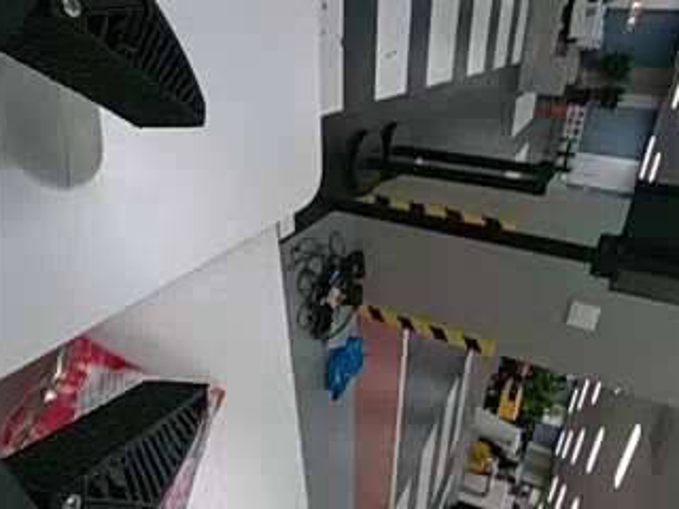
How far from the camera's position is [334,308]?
2.279m

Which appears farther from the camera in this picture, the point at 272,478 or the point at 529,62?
the point at 529,62

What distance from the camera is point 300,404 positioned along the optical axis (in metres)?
2.351

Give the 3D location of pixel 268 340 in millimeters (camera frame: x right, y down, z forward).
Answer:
(-88, 109, 592)

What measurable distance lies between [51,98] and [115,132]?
4.3 cm

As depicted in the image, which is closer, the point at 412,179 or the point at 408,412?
the point at 412,179

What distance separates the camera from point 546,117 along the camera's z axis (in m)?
9.317

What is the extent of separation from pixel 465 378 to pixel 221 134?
7.422 m

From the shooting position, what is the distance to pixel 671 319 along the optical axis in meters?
1.859

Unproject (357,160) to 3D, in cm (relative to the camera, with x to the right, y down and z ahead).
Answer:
(9.1, -45.6, 222.4)

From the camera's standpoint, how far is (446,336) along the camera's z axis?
2.427 m

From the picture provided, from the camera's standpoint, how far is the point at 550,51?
6536mm

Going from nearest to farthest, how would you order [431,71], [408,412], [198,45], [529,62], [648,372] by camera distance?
1. [198,45]
2. [648,372]
3. [431,71]
4. [408,412]
5. [529,62]

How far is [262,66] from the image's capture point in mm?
418

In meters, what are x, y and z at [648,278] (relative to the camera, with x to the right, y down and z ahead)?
(0.855, 0.068, 1.202)

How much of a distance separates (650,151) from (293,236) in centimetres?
1289.6

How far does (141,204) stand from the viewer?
1.121 ft

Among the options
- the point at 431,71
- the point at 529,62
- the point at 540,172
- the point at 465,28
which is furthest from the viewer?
the point at 529,62

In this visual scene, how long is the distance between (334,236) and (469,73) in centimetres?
223.7

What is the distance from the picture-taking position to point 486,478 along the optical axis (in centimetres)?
927.2

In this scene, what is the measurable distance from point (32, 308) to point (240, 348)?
0.272 meters

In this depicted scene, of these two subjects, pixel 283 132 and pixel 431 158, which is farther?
pixel 431 158

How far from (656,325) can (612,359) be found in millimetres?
254
